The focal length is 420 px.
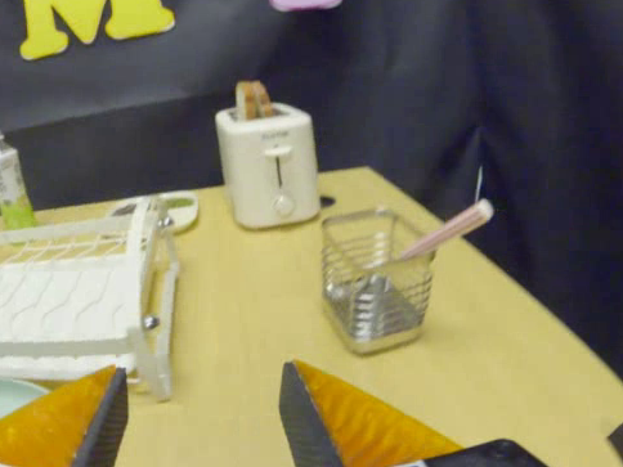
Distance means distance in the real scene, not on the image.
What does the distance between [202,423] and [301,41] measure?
2.818 feet

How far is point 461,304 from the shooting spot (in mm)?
406

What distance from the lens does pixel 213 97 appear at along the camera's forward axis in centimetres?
82.2

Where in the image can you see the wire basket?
[376, 279]

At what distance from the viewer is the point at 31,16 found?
0.625 metres

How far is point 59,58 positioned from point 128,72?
0.163m

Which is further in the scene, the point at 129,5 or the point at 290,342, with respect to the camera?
the point at 129,5

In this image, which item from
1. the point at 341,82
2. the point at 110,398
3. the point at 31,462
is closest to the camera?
the point at 31,462

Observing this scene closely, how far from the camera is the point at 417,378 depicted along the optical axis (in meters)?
0.312

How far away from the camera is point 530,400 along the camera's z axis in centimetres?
26.5

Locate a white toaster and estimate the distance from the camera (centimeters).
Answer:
[268, 161], 54.9 centimeters

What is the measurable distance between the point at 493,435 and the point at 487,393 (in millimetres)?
49

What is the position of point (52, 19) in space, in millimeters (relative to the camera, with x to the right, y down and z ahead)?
(-529, -535, 647)

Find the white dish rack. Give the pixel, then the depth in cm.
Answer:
(5, 302), 38.1 cm

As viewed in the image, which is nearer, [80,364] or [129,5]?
[80,364]

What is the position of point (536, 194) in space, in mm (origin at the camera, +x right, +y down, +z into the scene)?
(520, -87, 838)

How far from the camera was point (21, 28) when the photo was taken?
0.628 m

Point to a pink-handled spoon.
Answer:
(444, 229)

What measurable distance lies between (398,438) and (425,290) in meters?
0.253

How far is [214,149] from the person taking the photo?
0.868m

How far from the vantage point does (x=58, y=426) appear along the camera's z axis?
3.39 inches

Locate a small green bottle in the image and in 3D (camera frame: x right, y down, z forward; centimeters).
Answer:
(7, 182), at (-48.1, -9.1, 53.0)
